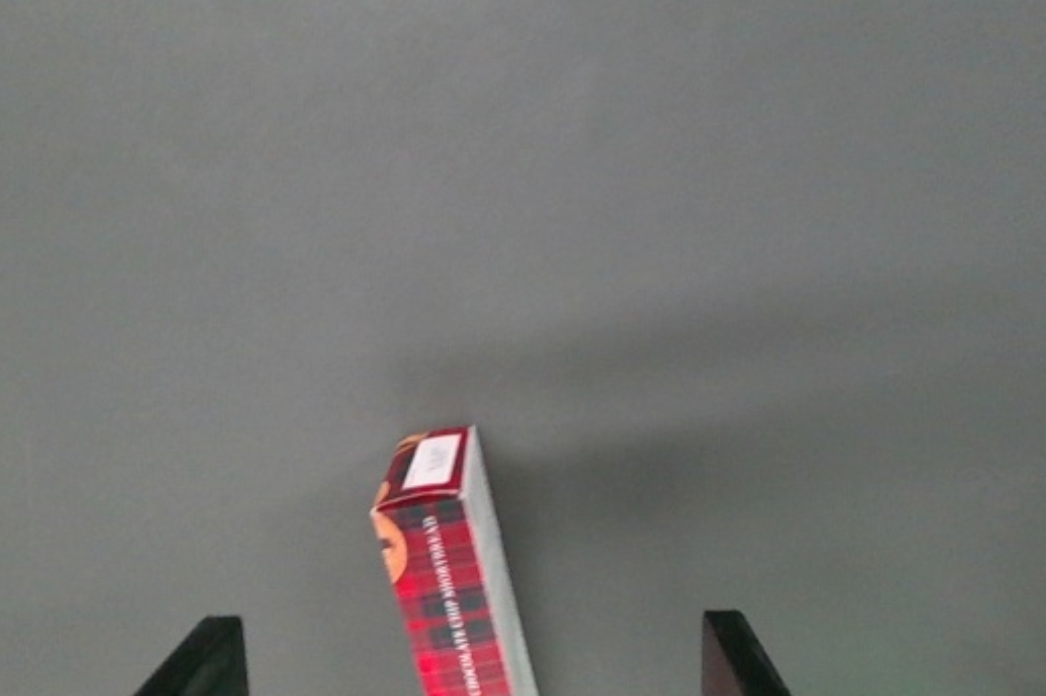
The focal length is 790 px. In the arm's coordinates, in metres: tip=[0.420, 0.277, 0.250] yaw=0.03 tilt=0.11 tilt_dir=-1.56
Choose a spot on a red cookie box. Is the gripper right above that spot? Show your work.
Red cookie box: at (458, 638)
Spot straight below the gripper: (501, 319)
Error right in the picture ≈ -0.021 m
Error up in the picture ≈ -0.141 m
Picture right, in the arm's axes = (cos(yaw), sin(yaw)) = (cos(0.03), sin(0.03)) = (1.000, 0.030)
Picture up, in the arm's axes = (-sin(yaw), cos(yaw)) = (-0.030, 1.000)
Move = error right * picture right + error up * picture up = -0.021 * (1.000, 0.030) + (-0.141) * (-0.030, 1.000) = (-0.017, -0.142) m
New position = tip + move = (0.420, 0.277) + (-0.017, -0.142) = (0.403, 0.135) m
Length of the move = sqrt((-0.017)^2 + (-0.142)^2) = 0.143 m
Lined up (within 0.02 m)? 0.143 >= 0.02, so no
